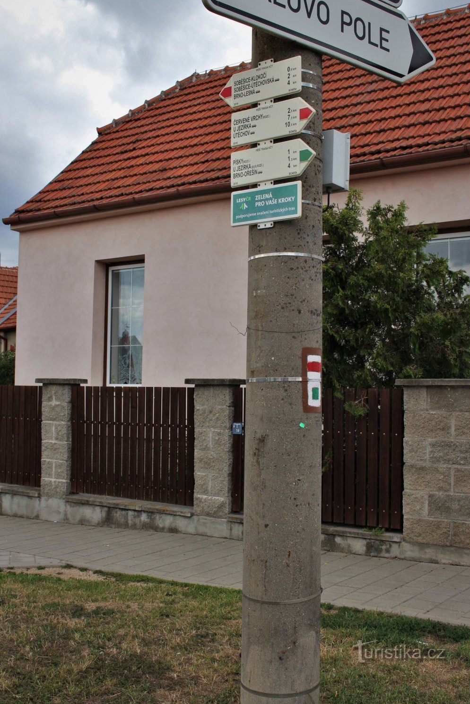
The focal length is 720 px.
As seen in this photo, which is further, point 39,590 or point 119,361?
point 119,361

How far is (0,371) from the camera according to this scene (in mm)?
18795

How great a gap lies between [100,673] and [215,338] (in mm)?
7640

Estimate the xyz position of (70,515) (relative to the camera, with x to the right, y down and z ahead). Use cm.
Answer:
(-221, 220, 965)

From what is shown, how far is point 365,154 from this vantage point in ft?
32.8

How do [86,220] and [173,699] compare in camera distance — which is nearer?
[173,699]

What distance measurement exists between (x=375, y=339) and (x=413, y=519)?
1.96m

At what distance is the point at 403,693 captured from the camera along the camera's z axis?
12.4 feet

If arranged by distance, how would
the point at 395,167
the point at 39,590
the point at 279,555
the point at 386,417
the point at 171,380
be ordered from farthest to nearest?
1. the point at 171,380
2. the point at 395,167
3. the point at 386,417
4. the point at 39,590
5. the point at 279,555

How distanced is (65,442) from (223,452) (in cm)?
270

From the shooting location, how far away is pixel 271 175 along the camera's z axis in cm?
348

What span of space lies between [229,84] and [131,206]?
8902mm

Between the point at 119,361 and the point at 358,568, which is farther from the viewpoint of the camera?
the point at 119,361

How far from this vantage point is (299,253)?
11.4ft

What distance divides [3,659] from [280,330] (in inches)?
104

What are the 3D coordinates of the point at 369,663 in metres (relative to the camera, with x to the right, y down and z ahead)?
(0.79, 1.83, 4.20)

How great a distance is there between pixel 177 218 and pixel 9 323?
1527 cm

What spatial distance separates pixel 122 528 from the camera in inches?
357

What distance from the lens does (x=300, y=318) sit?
345 centimetres

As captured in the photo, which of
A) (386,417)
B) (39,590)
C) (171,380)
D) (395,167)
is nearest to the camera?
(39,590)

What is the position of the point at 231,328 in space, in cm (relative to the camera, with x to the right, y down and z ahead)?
(-6, -37, 1126)

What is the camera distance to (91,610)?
523 centimetres

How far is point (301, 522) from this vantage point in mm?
3390
